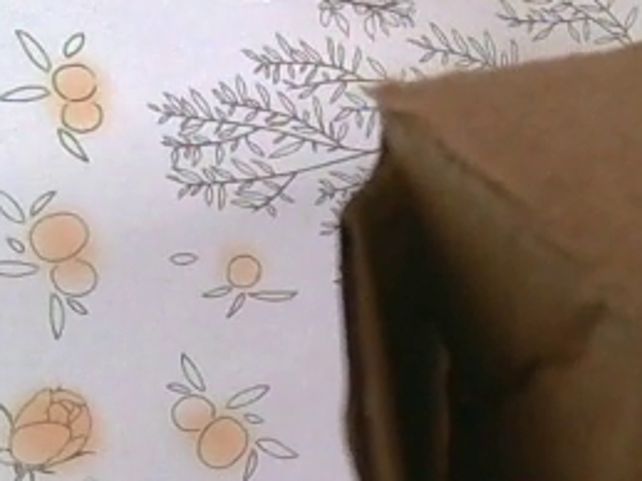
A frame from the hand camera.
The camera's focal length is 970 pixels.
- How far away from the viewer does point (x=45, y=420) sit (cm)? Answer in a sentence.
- The z-distance from the camera to point (x=45, y=420) is 22.9 centimeters.
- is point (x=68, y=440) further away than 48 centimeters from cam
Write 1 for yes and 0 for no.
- 0
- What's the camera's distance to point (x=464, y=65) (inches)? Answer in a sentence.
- Point (x=464, y=65) has a depth from the camera of 10.6 inches.
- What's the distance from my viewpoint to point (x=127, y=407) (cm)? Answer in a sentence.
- From the viewpoint of this photo, point (x=127, y=407) is 23.4 centimeters away.
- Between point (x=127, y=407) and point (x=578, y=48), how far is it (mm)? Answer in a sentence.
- The distance from point (x=578, y=48) to point (x=127, y=407) is 160 millimeters.
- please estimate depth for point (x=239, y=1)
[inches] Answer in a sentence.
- The camera is separated from point (x=239, y=1) by 10.1 inches.
